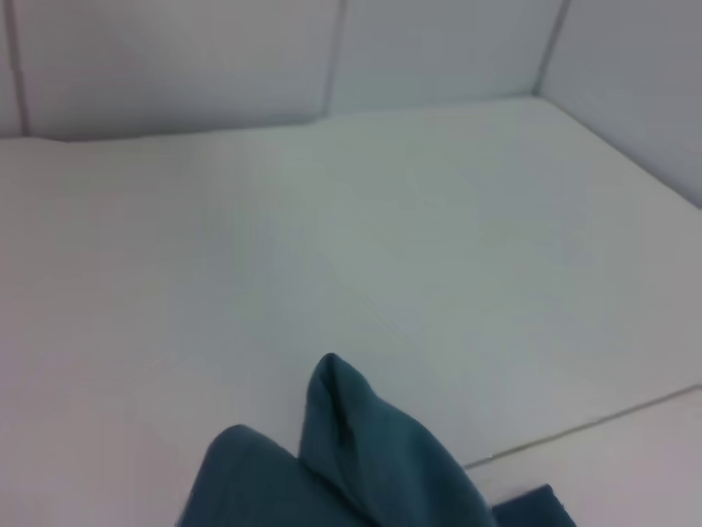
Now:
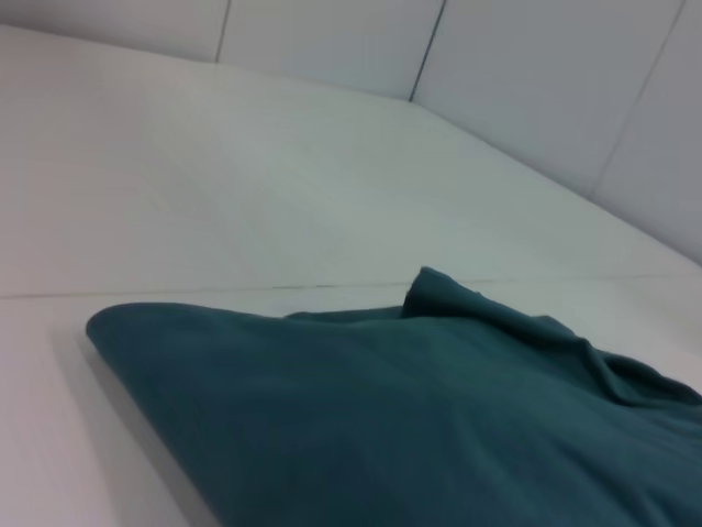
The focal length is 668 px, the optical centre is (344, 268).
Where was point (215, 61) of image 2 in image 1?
[321, 117]
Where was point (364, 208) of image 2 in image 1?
[459, 344]
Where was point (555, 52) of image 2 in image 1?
[690, 63]
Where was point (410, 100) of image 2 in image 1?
[535, 94]
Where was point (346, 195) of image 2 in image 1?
[443, 325]
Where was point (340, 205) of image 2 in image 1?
[435, 346]
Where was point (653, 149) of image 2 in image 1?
out of view
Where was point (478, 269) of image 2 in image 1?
[571, 420]
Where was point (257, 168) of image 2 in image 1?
[357, 310]
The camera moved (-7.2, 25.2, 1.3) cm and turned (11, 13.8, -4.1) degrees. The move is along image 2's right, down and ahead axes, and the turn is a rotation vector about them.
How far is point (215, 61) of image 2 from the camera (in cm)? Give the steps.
In image 1: (321, 117)
Lens distortion: small
Without the rotation = (321, 117) rotated by (-11, -13.8, 4.1) degrees = (164, 238)
Disparity in y = 238 - 61 = 177 px
Pixels from centre = 238 - 268 = -30 px
Depth = (focal length · move down - pixels from centre · move ahead) / disparity = (668 · 25.2 - (-30) · 1.3) / 177 = (16833.6 - (-39)) / 177 = 16872.6 / 177 = 95.3 cm
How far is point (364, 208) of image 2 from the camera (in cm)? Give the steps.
In image 1: (459, 344)
Lens distortion: small
Without the rotation = (459, 344) rotated by (-11, -13.8, 4.1) degrees = (287, 480)
Disparity in y = 480 - 208 = 272 px
Pixels from centre = 480 - 268 = 212 px
Depth = (focal length · move down - pixels from centre · move ahead) / disparity = (668 · 25.2 - 212 · 1.3) / 272 = (16833.6 - 275.6) / 272 = 16558 / 272 = 60.9 cm
